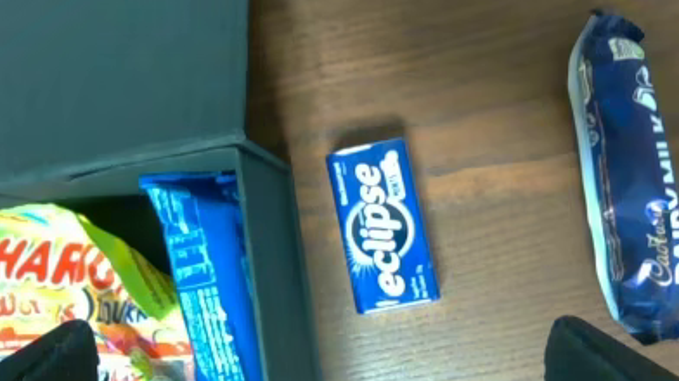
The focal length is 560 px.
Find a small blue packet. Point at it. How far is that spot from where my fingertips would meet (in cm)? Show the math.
Where the fingertips would meet: pixel (312, 365), depth ~ 9.5 cm
Small blue packet: pixel (633, 201), depth ~ 24.1 cm
Forward = object depth - fingertip depth = 24.1 - 9.5 = 14.6 cm
Right of the fingertips ~ 13.8 cm
Down from the fingertips ~ -1.6 cm
Total distance = sqrt(forward**2 + right**2 + down**2) = sqrt(14.6**2 + 13.8**2 + (-1.6)**2) = 20.2 cm
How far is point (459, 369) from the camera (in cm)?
26.7
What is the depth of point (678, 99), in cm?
26.6
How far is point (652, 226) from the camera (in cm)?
23.7
